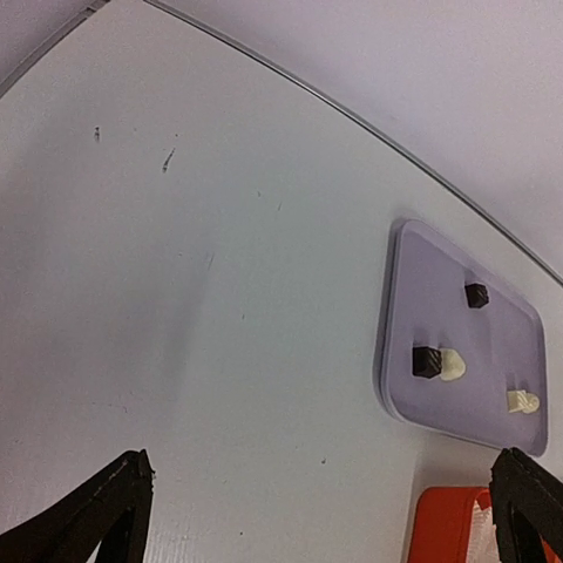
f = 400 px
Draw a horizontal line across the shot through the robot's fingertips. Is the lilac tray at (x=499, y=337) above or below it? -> above
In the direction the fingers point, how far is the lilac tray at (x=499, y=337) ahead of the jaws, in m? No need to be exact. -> ~0.33 m
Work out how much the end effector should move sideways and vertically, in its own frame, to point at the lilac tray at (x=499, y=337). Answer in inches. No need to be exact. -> right: 9 in, down: 7 in
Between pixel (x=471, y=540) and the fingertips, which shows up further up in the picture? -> the fingertips
